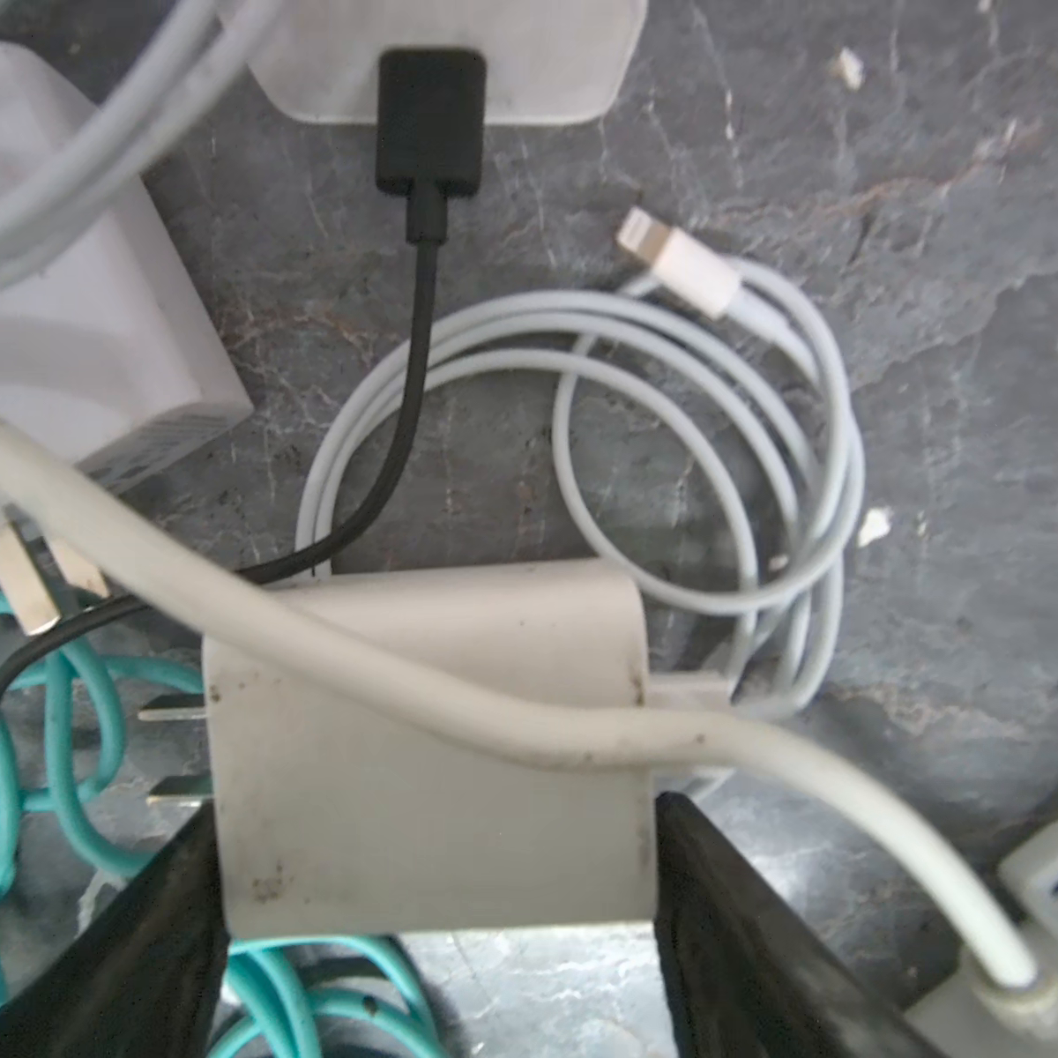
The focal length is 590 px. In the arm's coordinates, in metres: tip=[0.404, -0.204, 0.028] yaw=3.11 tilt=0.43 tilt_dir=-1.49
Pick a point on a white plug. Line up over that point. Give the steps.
White plug: at (403, 870)
Spot straight below the gripper: (445, 840)
Gap right in the picture ≈ -0.004 m
Gap up in the picture ≈ 0.009 m (measured in the arm's xy plane; from this camera angle, the point appears below the landing spot)
Picture right, in the arm's axes = (cos(yaw), sin(yaw)) = (cos(3.11), sin(3.11)) = (-1.000, 0.032)
Picture up, in the arm's axes = (-sin(yaw), cos(yaw)) = (-0.032, -1.000)
Move = gap right · picture right + gap up · picture up = -0.004 · (-1.000, 0.032) + 0.009 · (-0.032, -1.000) = (0.004, -0.009) m
Target = tip + move = (0.404, -0.204) + (0.004, -0.009) = (0.408, -0.213) m
Distance to move = √(0.004² + (-0.009)²) = 0.010 m
Lined up before the move (within 0.02 m)? 0.010 < 0.02, so yes
